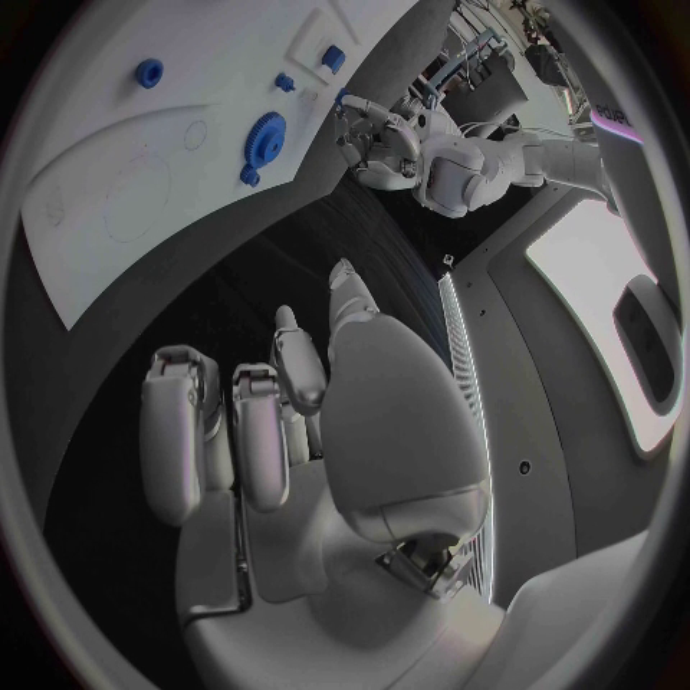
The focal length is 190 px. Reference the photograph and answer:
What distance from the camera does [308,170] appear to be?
1.270 feet

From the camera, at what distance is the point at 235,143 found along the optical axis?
0.143 metres

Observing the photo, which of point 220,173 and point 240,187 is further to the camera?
point 240,187

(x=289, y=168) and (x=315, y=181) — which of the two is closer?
(x=289, y=168)

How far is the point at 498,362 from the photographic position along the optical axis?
1527 mm

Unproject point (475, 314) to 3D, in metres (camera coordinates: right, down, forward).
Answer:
(1.678, -0.297, 2.053)

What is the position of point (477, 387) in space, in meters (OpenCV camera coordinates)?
(1.372, 0.345, 1.622)

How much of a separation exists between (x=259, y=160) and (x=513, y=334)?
2241 millimetres

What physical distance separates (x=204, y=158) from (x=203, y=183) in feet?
0.084

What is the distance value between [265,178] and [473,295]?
273.3 centimetres

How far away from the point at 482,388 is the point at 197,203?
2141mm

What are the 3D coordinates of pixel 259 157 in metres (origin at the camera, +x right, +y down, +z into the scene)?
(-0.096, -0.179, 0.180)

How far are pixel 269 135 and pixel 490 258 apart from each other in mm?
3062

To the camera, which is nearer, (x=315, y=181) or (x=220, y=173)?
(x=220, y=173)

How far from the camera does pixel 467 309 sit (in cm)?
219.0

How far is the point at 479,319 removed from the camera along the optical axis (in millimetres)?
1954

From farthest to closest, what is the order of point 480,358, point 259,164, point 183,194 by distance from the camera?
point 480,358 > point 259,164 > point 183,194

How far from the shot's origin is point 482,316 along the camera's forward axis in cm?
193.1

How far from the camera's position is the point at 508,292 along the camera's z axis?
5.574 ft

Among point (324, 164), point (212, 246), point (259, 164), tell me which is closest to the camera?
point (259, 164)

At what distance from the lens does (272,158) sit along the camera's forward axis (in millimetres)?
192

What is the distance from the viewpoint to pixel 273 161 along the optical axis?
0.770ft

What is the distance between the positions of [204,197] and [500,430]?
197.9cm
